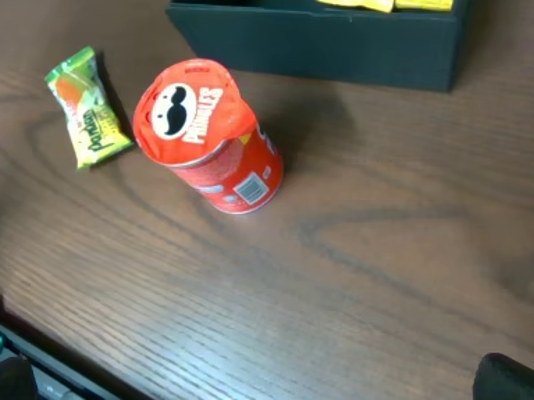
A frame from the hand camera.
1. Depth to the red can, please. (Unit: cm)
26.2 cm
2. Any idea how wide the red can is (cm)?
5.9 cm
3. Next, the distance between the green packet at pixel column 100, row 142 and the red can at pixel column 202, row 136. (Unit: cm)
16.8 cm
